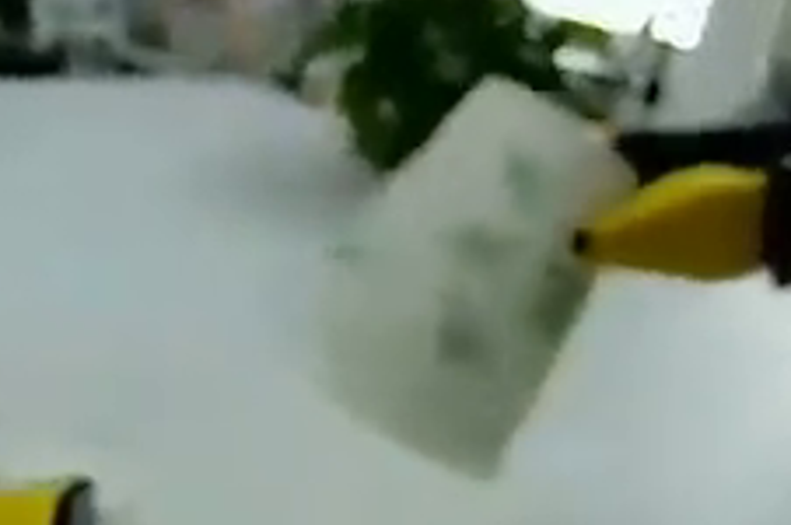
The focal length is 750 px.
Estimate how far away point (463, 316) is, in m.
0.16
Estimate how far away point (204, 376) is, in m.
0.47
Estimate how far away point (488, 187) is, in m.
0.17
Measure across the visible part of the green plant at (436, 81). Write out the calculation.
True span ≈ 24.3 cm
Opposite edges: (357, 150), (524, 6)
Span in the image = √((524 - 357)² + (150 - 6)²) = 221 px
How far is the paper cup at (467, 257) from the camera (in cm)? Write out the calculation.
True span ≈ 8.6 cm
Opposite edges: (381, 429), (546, 101)
Span in the image = √((546 - 381)² + (429 - 101)²) = 367 px
Depth = focal length × true span / span in the image = 750 × 8.6 / 367 = 17.6 cm
